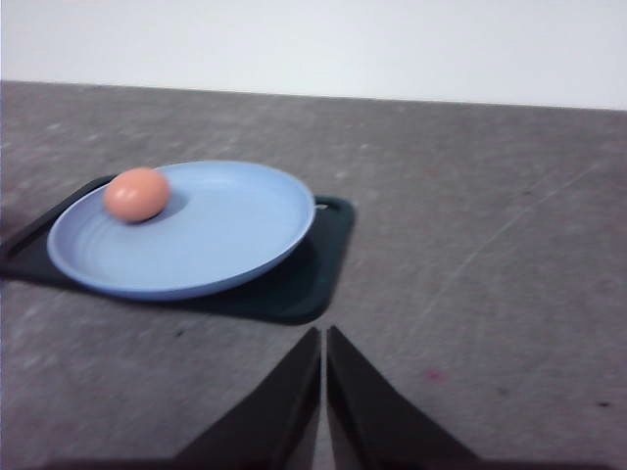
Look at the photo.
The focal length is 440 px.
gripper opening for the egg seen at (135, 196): 53 mm.
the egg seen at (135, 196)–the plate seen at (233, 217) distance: 81 mm.
